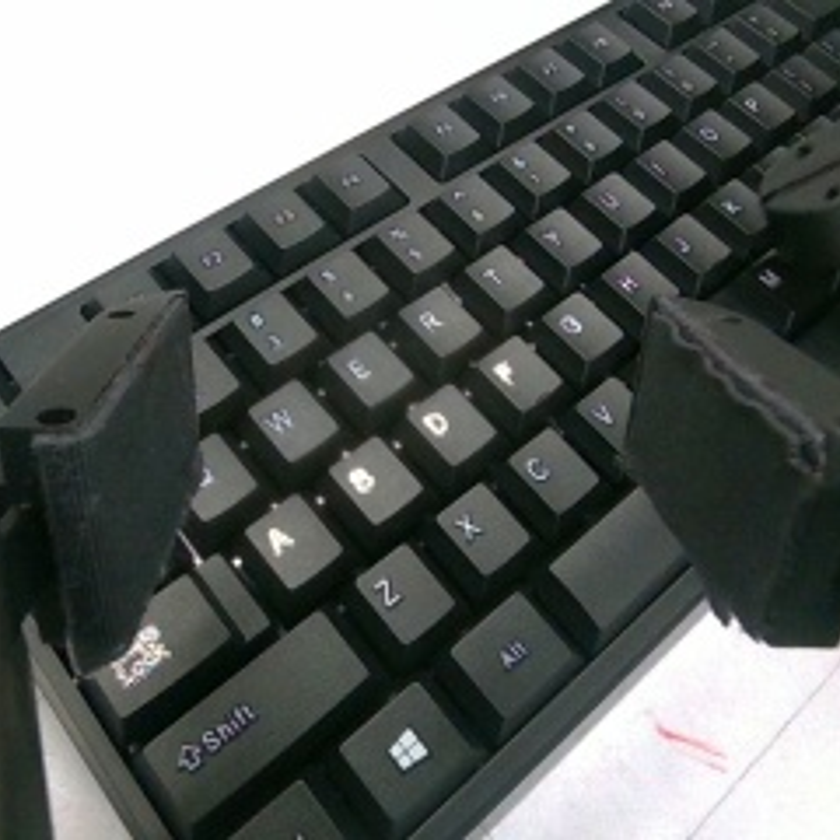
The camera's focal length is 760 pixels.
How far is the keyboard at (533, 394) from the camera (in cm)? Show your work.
True size ≈ 13.1 cm
Endpoints: (383, 125), (669, 635)
Size in the image = √((669 - 383)² + (635 - 125)²) = 585 px
Distance = focal length × true size / size in the image = 760 × 13.1 / 585 = 17.0 cm
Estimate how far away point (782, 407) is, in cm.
7.8
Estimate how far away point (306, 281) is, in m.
0.160
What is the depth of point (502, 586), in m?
0.137
